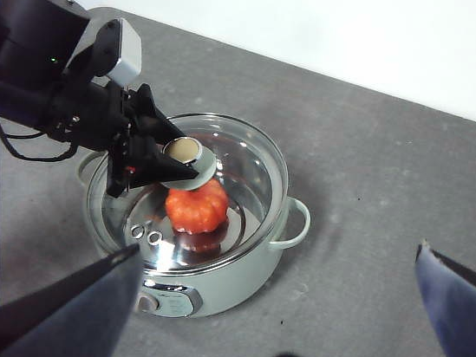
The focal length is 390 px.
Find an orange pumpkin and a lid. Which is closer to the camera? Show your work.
Orange pumpkin: pixel (196, 210), depth ≈ 49.7 cm
Lid: pixel (251, 172), depth ≈ 54.8 cm
Comparison: 49.7 < 54.8
Closer to the camera: orange pumpkin
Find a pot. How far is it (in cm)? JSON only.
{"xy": [199, 275], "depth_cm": 41.0}
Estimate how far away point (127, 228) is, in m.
0.543
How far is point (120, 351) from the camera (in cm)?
48.1
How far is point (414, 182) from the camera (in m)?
0.681
